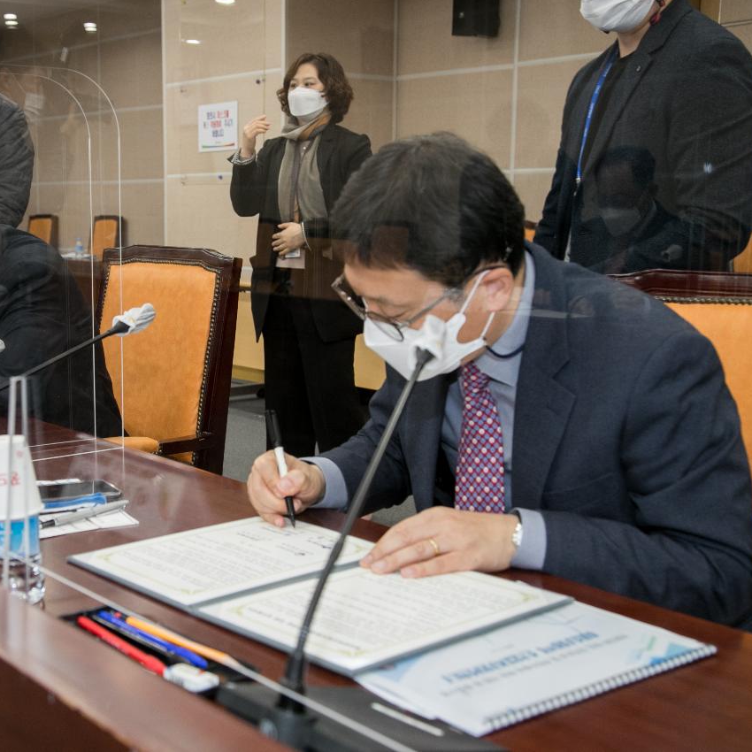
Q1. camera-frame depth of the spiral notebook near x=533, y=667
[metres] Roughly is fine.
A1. I'd say 1.22 m.

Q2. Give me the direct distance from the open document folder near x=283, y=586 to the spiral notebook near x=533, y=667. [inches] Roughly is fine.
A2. I get 10 in.

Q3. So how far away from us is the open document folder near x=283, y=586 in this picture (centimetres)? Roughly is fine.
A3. Estimated at 138 cm.

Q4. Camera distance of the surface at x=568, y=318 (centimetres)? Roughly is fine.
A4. Looks like 152 cm.

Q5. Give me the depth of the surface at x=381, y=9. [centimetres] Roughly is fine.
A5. That's 159 cm.

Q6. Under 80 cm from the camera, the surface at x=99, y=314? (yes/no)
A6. no

